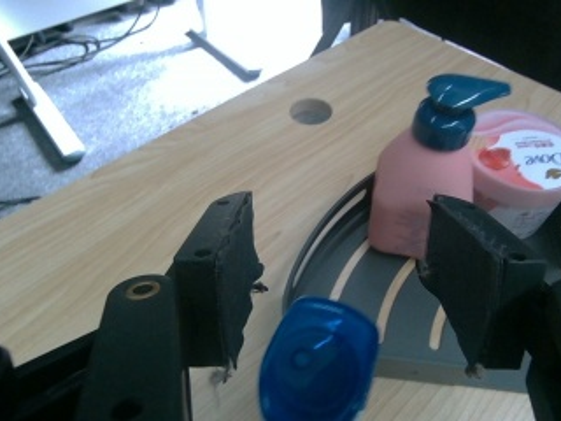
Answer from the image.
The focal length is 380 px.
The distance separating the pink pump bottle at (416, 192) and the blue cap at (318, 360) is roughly 0.176 metres.
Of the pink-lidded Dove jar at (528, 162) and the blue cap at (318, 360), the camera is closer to the blue cap.
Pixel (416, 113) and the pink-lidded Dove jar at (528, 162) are 0.114 metres apart.
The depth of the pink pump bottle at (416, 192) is 0.255 metres.
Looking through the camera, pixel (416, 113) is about 0.240 metres away.
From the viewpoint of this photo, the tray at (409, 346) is 0.270 metres away.
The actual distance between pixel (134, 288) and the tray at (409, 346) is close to 0.247 metres.
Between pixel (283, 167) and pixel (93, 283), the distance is 0.200 metres.
